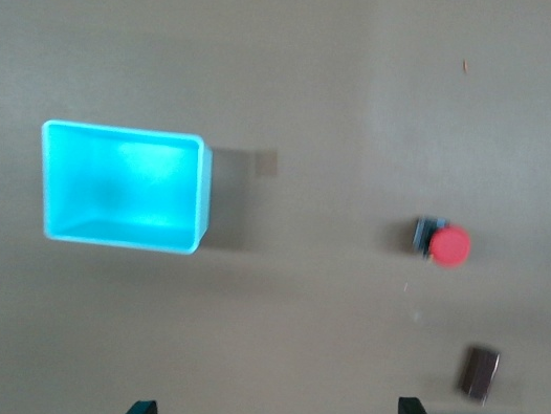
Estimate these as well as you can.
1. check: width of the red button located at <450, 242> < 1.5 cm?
no
